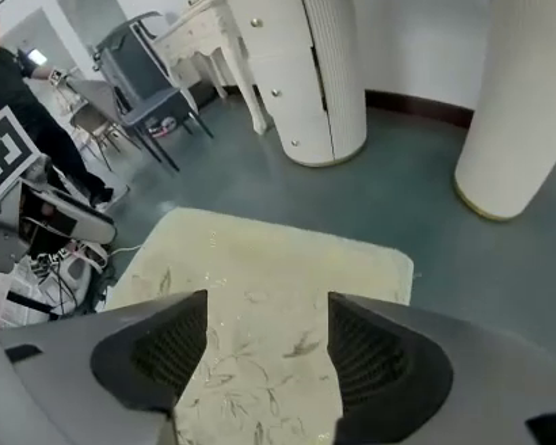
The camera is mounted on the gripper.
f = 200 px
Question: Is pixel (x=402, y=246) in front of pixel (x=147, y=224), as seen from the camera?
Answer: yes

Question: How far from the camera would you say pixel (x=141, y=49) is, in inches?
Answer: 43.4 inches

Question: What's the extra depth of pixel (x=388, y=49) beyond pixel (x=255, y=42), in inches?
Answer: 8.2 inches

